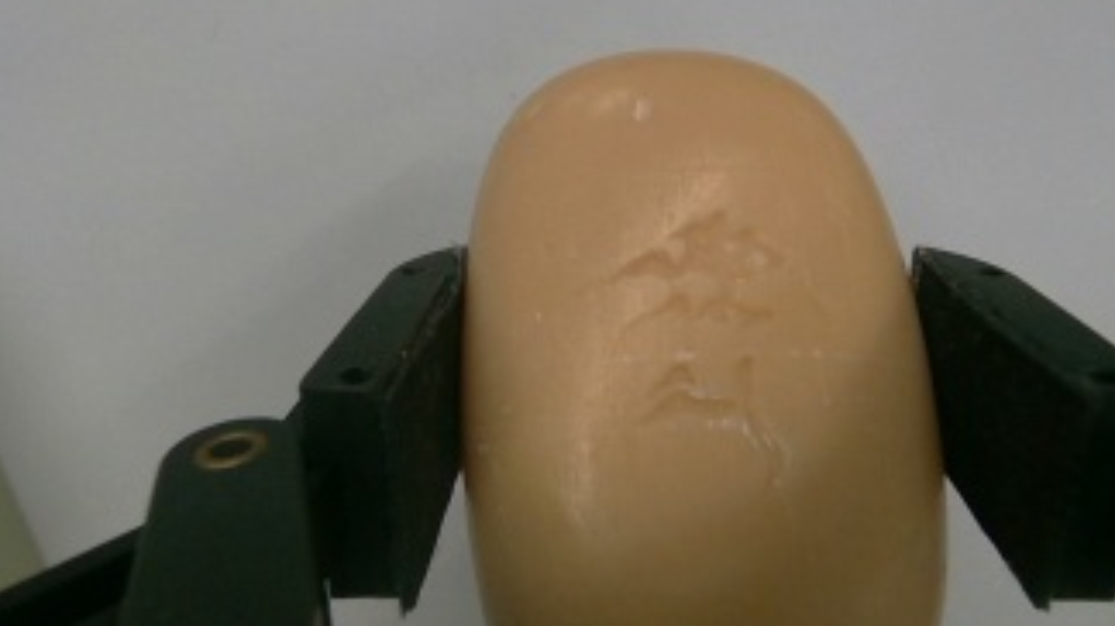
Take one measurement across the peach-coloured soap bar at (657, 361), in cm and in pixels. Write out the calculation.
Actual size: about 5.2 cm
Opposite edges: (466, 361), (924, 361)
Size in the image = 924 - 466 = 458 px
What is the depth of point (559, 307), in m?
0.081
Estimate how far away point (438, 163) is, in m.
0.175
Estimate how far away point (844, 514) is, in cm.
7.5
